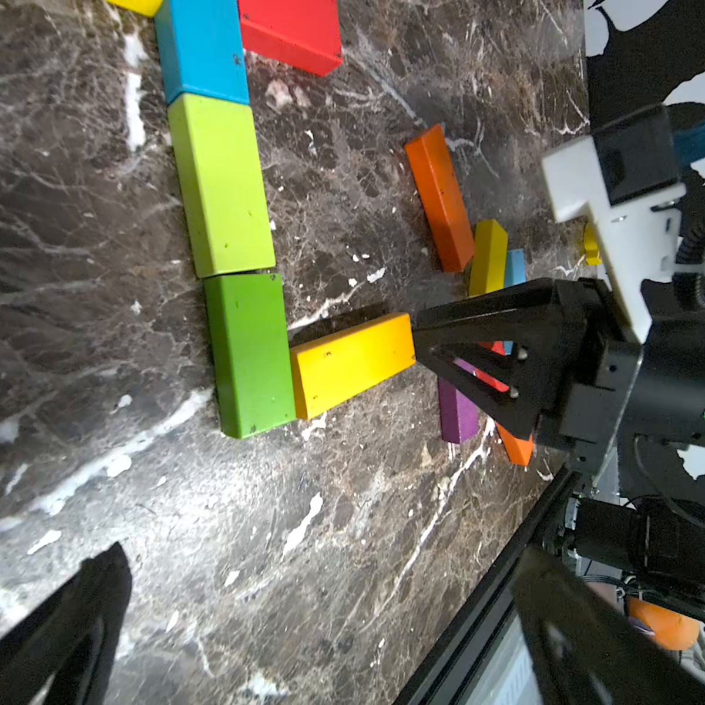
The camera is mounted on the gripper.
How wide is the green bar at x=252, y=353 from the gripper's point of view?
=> 3.2 cm.
